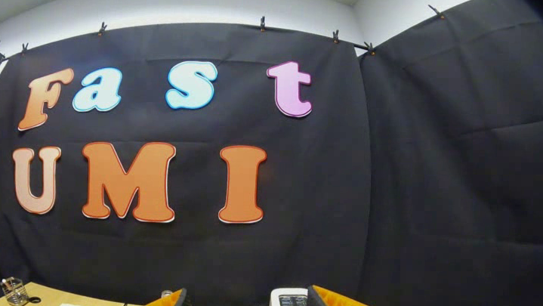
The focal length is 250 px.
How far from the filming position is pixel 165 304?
0.334ft

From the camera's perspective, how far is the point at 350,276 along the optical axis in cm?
81.0

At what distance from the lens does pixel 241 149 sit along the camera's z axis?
2.818 ft

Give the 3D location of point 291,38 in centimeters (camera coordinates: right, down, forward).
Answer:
(10.8, -60.8, 101.6)

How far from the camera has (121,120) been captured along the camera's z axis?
29.74 inches

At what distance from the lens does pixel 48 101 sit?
0.682 metres

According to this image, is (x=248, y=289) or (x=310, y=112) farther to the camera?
(x=310, y=112)

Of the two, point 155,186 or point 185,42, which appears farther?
point 185,42

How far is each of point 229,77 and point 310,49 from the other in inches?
16.66

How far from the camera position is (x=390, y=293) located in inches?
26.54

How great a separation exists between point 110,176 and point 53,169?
0.882 ft

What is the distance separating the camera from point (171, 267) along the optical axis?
0.713 metres

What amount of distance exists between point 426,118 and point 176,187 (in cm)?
94.7

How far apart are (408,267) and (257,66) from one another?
1.040m

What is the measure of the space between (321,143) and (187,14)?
1.121 metres

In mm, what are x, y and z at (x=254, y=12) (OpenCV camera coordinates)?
(-72, -977, 1236)

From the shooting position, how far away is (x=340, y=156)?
92.8cm

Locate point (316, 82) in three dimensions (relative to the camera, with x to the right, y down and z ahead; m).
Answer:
(0.194, -0.344, 0.988)

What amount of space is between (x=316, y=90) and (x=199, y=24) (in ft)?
2.034

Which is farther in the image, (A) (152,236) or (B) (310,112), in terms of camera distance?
(B) (310,112)

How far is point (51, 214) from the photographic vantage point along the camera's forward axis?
0.597 meters
